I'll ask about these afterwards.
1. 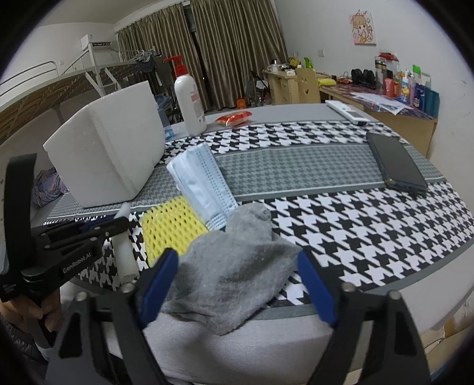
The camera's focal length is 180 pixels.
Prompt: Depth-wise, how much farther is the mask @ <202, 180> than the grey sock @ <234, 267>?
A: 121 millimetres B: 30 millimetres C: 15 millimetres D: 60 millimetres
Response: D: 60 millimetres

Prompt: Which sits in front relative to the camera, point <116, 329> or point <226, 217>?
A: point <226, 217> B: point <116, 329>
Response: B: point <116, 329>

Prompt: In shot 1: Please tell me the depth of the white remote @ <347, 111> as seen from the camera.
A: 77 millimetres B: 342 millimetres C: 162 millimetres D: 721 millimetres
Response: B: 342 millimetres

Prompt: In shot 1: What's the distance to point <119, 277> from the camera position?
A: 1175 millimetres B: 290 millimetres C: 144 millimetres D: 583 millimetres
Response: C: 144 millimetres

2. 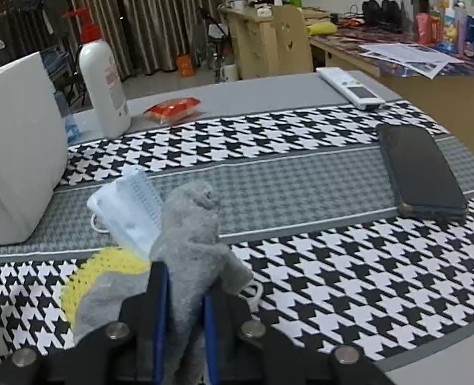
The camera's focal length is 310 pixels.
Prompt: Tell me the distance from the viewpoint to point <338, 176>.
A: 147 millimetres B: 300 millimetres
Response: B: 300 millimetres

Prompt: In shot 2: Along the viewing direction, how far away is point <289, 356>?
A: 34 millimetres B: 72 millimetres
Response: B: 72 millimetres

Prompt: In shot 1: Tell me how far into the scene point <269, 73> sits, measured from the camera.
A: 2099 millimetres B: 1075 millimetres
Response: A: 2099 millimetres

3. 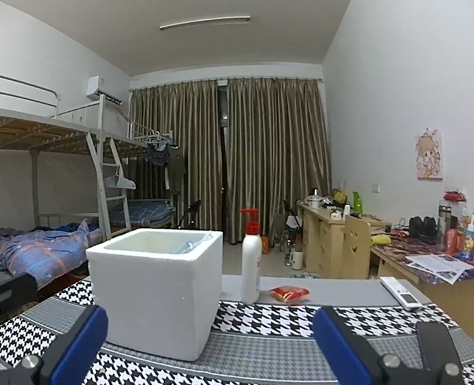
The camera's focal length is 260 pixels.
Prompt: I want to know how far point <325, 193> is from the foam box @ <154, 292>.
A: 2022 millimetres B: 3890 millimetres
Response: B: 3890 millimetres

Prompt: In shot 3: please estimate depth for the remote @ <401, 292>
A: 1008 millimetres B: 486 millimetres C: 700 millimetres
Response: B: 486 millimetres

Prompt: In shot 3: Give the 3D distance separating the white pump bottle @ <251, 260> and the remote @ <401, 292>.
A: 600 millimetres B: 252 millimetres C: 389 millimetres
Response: C: 389 millimetres

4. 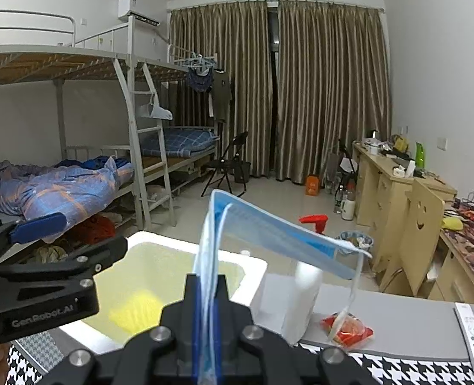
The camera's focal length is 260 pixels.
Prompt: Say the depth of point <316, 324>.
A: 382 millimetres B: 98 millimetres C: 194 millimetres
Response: A: 382 millimetres

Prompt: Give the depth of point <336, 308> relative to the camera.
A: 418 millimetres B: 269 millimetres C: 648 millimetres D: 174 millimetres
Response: A: 418 millimetres

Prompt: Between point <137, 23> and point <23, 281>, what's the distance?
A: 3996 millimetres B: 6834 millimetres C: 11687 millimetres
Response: A: 3996 millimetres

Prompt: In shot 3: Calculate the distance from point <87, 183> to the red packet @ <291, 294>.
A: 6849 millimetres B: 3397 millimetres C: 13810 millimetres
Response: B: 3397 millimetres

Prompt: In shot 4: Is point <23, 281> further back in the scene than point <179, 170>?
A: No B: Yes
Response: A: No

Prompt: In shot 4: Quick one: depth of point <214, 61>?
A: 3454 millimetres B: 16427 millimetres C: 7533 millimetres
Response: A: 3454 millimetres

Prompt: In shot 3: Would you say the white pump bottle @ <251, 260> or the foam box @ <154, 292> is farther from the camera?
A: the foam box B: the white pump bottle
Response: B: the white pump bottle

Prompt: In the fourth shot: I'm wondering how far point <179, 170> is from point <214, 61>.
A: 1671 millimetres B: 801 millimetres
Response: A: 1671 millimetres

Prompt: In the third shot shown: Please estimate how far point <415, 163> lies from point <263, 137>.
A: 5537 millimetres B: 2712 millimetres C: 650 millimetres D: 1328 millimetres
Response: B: 2712 millimetres

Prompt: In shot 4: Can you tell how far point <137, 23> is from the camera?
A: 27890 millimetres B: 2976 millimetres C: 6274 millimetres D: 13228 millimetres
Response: B: 2976 millimetres

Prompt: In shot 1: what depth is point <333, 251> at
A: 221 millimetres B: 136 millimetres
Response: B: 136 millimetres

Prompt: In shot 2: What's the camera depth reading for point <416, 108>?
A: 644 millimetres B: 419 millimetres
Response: B: 419 millimetres

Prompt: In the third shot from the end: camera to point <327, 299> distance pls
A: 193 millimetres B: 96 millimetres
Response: A: 193 millimetres

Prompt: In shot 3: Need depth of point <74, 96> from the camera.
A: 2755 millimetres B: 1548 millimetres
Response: A: 2755 millimetres

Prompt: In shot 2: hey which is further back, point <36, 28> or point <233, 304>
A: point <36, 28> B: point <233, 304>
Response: A: point <36, 28>

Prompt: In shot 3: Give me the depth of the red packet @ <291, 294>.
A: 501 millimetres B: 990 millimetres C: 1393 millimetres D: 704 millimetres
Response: A: 501 millimetres

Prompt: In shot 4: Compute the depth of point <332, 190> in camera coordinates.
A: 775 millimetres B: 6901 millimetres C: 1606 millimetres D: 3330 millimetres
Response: D: 3330 millimetres

